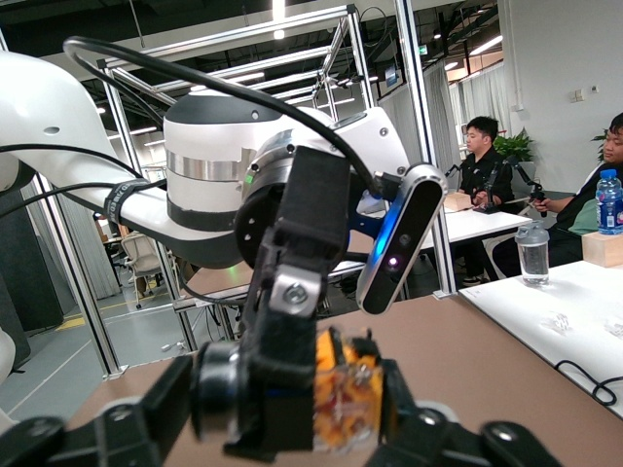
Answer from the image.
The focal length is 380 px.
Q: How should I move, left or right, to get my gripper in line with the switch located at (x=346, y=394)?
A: right
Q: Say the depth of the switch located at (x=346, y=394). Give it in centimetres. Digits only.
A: 13.4
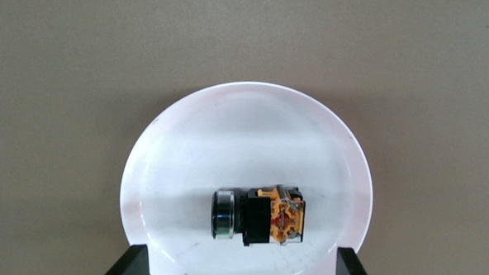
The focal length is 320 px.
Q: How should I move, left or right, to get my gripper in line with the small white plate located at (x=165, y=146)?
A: left
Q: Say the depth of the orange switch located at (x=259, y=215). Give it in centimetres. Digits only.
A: 22.5
